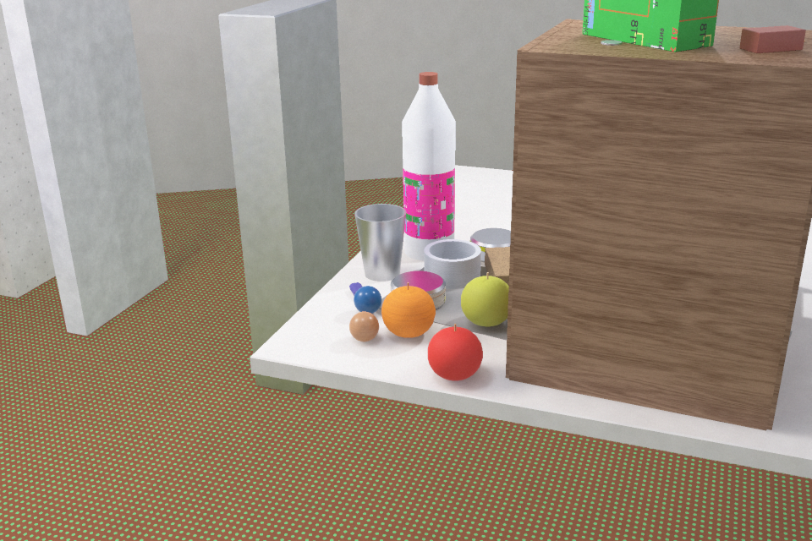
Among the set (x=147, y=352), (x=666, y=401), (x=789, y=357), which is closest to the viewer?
(x=666, y=401)

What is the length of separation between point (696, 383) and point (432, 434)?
1.511 m

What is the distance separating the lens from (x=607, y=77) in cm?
94.2

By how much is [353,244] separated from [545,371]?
8.874 feet

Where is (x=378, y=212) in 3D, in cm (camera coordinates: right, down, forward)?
(-4.6, -9.6, 144.9)

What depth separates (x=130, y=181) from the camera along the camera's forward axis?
3.173m

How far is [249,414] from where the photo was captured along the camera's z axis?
2.599 m

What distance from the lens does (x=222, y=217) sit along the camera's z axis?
410.6 cm

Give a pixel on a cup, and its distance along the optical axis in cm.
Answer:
(381, 239), 138.8 cm

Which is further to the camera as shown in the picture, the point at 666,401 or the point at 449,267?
the point at 449,267

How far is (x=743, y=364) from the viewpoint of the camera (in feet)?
3.312

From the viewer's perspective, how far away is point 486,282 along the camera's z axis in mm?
1251

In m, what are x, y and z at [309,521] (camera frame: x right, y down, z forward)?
(-0.238, 0.623, 2.163)

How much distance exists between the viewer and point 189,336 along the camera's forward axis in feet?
9.991

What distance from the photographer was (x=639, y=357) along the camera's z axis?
1.058 m

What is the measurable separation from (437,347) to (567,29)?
0.434m

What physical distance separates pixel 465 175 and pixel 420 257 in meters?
0.476

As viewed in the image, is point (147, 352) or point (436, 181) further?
point (147, 352)

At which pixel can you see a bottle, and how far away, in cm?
(428, 168), 143.0 cm
